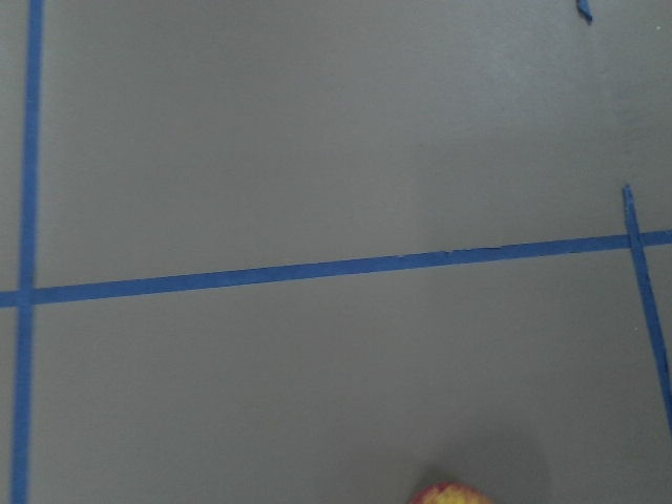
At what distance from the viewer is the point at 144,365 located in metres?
0.299

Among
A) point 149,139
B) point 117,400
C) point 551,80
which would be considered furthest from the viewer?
point 551,80

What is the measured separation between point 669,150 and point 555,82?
9.7 centimetres

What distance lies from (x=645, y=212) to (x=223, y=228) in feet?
0.966

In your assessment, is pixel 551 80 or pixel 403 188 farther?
pixel 551 80

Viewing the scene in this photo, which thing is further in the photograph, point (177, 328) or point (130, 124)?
point (130, 124)

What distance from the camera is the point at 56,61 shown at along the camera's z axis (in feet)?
1.089

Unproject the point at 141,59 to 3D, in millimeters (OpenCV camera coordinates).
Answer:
(-135, -135, 338)

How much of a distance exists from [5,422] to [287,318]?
17.6cm

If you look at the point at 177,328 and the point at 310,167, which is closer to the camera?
the point at 177,328

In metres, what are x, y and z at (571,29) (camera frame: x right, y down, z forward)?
(0.179, -0.171, 0.370)

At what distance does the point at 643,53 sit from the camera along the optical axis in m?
0.370

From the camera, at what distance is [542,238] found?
1.101 feet

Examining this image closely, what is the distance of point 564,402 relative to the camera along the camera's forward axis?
1.034 feet

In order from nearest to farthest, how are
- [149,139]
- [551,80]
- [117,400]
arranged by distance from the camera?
1. [117,400]
2. [149,139]
3. [551,80]

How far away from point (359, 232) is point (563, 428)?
18.2cm

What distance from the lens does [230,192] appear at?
12.79 inches

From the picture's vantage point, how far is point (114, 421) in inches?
11.48

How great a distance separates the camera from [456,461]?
0.303 m

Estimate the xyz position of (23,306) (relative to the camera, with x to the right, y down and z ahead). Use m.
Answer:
(-0.193, 0.032, 0.300)

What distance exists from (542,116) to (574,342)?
16.2 centimetres

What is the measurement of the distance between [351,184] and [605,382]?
0.699ft

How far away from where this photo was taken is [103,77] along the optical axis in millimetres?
333
